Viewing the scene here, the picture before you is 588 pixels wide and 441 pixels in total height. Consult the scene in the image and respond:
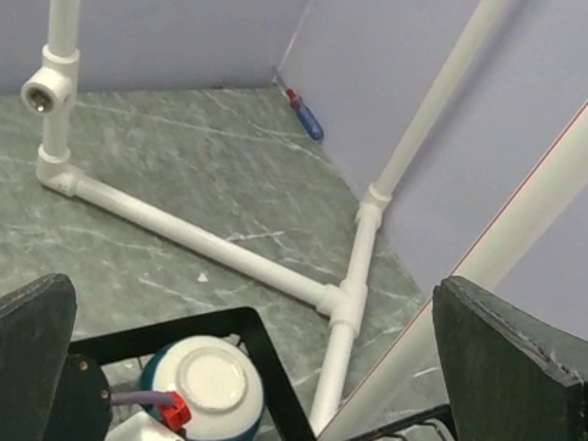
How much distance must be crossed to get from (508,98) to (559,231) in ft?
0.498

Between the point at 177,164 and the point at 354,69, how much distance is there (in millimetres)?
279

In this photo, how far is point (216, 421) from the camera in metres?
0.491

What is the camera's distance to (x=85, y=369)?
12.09 inches

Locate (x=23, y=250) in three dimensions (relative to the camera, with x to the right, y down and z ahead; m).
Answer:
(-0.276, 0.031, 0.629)

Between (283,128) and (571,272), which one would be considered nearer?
(571,272)

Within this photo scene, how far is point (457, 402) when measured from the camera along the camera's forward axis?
0.131 m

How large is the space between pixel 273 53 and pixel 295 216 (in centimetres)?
30.7

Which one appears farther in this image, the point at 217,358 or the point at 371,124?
the point at 371,124

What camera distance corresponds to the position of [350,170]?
894mm

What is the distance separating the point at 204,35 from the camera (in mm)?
882

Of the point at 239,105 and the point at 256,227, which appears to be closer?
the point at 256,227

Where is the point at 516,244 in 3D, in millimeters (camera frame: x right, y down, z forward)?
(121, 13, 342)

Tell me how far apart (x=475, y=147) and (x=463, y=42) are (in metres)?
0.119

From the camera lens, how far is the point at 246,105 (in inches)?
36.88

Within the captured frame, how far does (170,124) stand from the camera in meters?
0.843

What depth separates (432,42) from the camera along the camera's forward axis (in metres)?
0.745

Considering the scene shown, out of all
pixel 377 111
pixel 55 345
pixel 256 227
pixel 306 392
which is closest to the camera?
pixel 55 345

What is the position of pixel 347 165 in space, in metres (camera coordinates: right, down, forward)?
(0.076, -0.079, 0.897)

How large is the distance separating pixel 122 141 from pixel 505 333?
0.740 metres

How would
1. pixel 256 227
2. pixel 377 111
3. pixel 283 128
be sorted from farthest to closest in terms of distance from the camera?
pixel 283 128
pixel 377 111
pixel 256 227

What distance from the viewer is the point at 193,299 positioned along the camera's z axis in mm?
663
